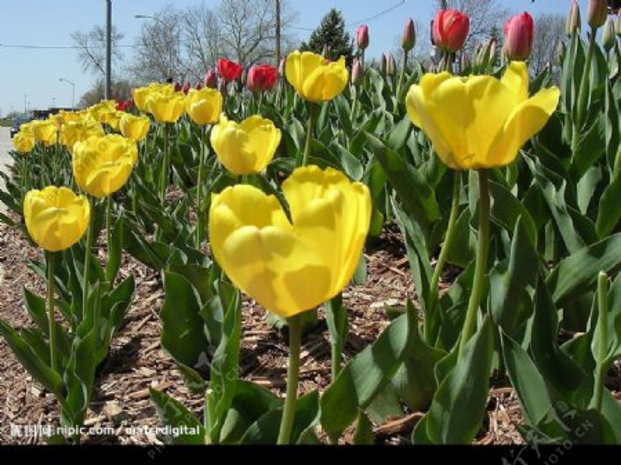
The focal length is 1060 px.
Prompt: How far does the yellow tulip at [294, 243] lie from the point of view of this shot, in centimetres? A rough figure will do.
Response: Approx. 47 centimetres.

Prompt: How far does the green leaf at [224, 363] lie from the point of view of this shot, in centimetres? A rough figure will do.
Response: Approx. 65 centimetres.

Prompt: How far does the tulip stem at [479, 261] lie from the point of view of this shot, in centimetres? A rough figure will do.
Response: Approx. 58 centimetres.

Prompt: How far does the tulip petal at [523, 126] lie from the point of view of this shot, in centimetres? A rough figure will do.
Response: Approx. 54 centimetres.

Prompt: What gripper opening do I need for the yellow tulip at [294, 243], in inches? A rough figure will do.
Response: Approx. 3 inches.

